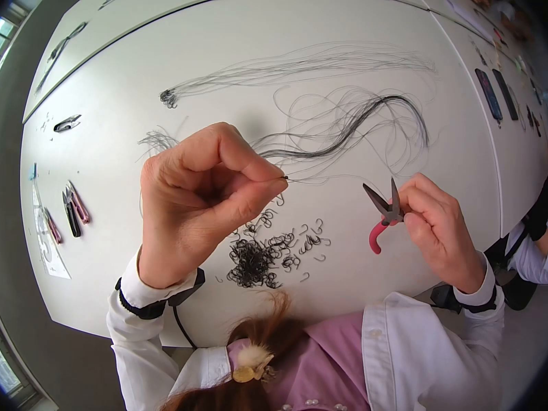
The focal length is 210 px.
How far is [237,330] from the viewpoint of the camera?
0.262m

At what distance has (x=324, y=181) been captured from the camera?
25.8cm

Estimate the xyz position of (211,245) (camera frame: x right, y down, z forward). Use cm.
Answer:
(-3.4, 2.1, 10.8)

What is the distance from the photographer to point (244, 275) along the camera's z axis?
256mm

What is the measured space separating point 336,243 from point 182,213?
20.7 cm

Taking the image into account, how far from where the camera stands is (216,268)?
0.847 ft

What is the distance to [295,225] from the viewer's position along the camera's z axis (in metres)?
0.258

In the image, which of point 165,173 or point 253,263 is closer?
point 165,173

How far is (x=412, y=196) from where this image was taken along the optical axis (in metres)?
0.159

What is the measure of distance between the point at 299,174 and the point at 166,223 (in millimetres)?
184

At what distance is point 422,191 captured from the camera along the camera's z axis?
161 mm

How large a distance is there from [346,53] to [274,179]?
284mm

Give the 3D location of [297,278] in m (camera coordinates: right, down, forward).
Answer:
(0.031, 0.095, 0.261)

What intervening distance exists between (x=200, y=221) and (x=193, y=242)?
1.3 cm

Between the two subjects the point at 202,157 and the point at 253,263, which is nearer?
the point at 202,157

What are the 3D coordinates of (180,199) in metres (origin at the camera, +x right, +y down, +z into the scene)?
(-0.048, -0.003, 0.101)

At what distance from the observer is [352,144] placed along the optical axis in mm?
256

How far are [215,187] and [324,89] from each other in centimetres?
22.1

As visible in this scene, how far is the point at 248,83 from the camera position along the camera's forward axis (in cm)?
25.1

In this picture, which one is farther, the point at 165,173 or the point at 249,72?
the point at 249,72

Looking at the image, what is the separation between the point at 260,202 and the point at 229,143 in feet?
0.115
